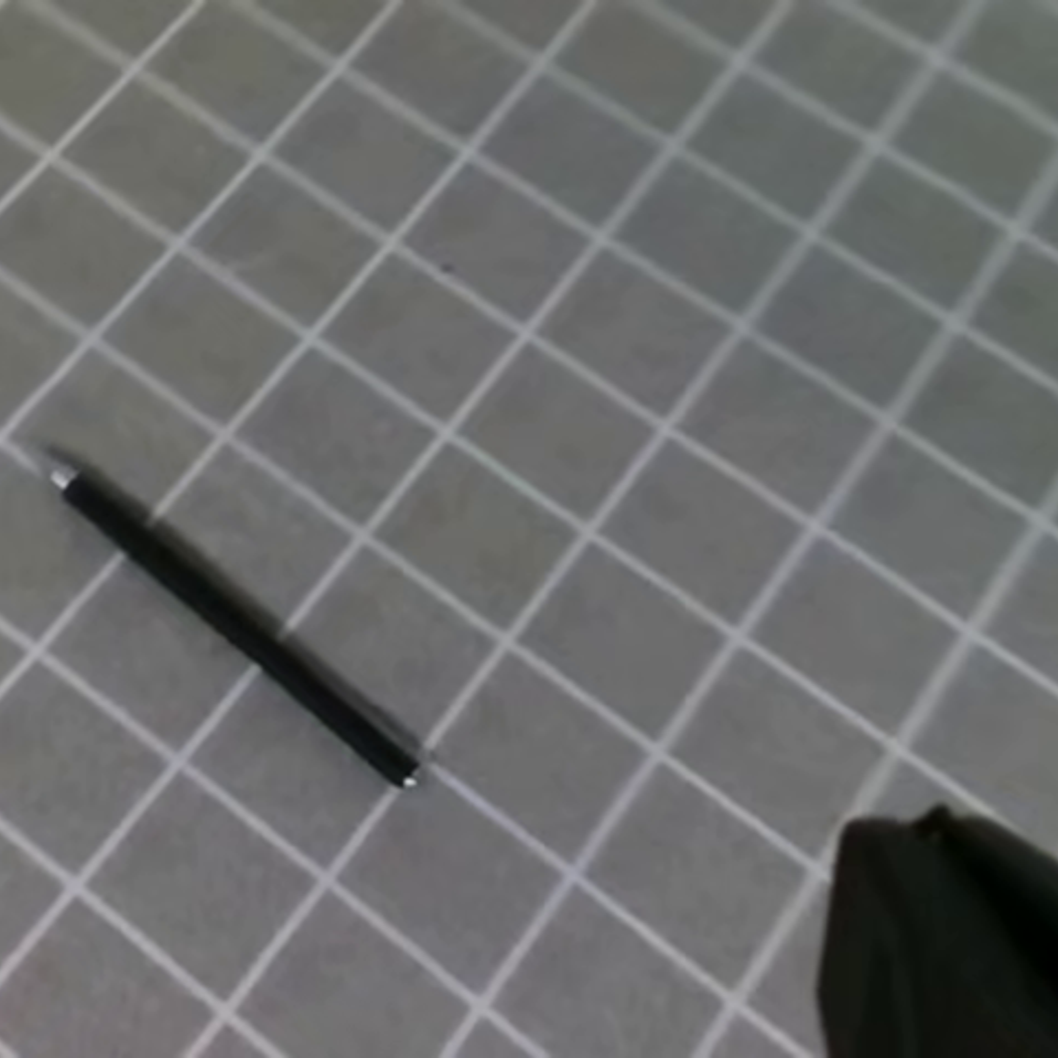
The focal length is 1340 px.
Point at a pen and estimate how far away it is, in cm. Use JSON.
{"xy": [234, 624], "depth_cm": 36.4}
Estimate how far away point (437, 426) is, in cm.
40.0
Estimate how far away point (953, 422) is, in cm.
41.3
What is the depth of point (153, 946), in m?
0.339
